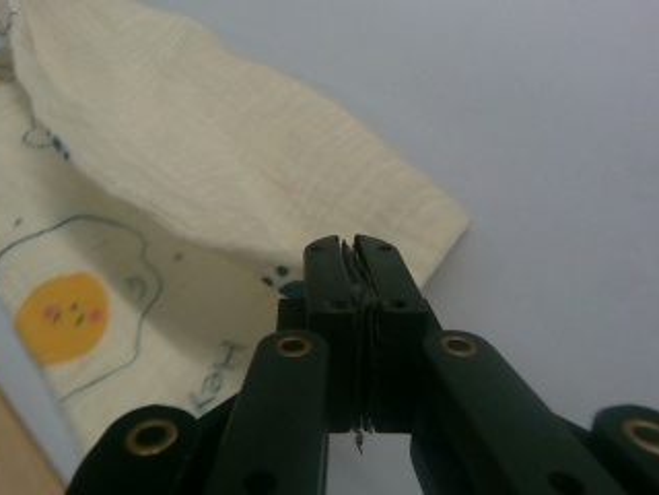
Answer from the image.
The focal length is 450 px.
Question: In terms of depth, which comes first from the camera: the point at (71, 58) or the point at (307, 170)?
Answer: When the point at (71, 58) and the point at (307, 170) are compared by distance to the camera, the closer is the point at (307, 170).

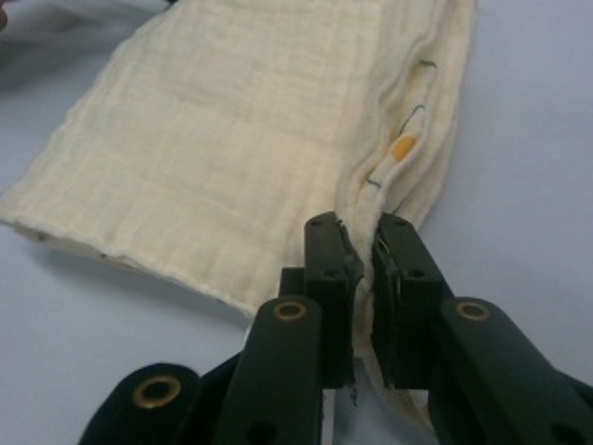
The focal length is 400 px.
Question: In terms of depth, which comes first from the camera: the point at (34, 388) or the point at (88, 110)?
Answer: When the point at (34, 388) and the point at (88, 110) are compared by distance to the camera, the closer is the point at (34, 388).

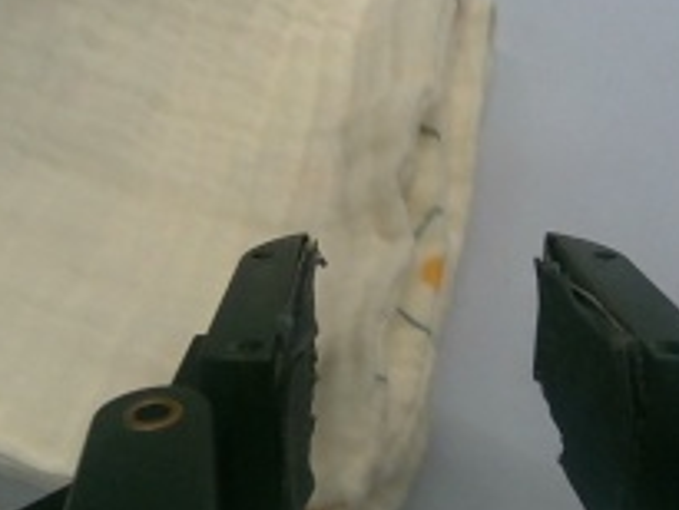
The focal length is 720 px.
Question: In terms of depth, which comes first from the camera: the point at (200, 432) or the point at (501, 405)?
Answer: When the point at (200, 432) and the point at (501, 405) are compared by distance to the camera, the closer is the point at (200, 432).

